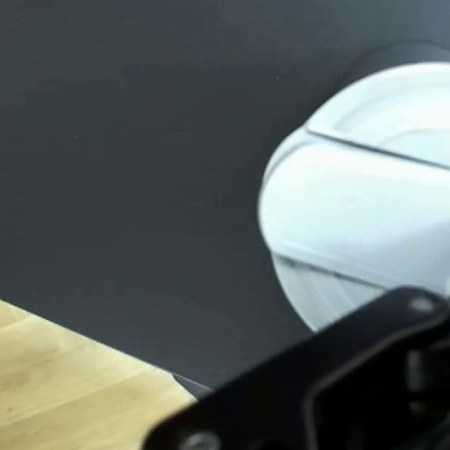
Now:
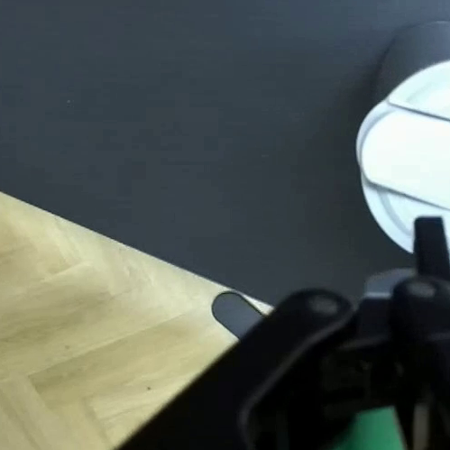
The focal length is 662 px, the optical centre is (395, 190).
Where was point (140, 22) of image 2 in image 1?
[44, 38]
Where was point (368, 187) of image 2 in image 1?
[280, 262]
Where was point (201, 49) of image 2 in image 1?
[120, 71]
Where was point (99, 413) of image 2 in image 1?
out of view
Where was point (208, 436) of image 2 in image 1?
on the gripper
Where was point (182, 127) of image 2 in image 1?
[96, 167]
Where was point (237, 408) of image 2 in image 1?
on the gripper
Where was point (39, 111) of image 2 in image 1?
out of view
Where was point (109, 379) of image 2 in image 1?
[56, 445]
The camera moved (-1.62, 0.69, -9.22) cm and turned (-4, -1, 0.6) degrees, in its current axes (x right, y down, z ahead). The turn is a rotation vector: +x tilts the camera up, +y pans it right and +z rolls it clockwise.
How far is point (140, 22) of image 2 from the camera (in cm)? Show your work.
Same point in image 1: (44, 38)
Lens distortion: small
With the camera's turn undone = (44, 38) rotated by (4, 1, -0.6) degrees = (51, -6)
Disparity in x = 51 - 140 = -89 px
Pixels from centre = 51 - 395 = -344 px
Depth = (focal length · move right - pixels from centre · move ahead) / disparity = (662 · (-1.62) - (-344) · (-9.22)) / (-89) = (-1072.44 - 3171.68) / (-89) = -4244.12 / (-89) = 47.7 cm
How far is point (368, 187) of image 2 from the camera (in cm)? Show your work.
Same point in image 1: (280, 262)
Lens distortion: small
With the camera's turn undone = (280, 262) rotated by (4, 1, -0.6) degrees = (293, 217)
Disparity in x = 293 - 368 = -75 px
Pixels from centre = 293 - 395 = -102 px
Depth = (focal length · move right - pixels from centre · move ahead) / disparity = (662 · (-1.62) - (-102) · (-9.22)) / (-75) = (-1072.44 - 940.44) / (-75) = -2012.88 / (-75) = 26.8 cm
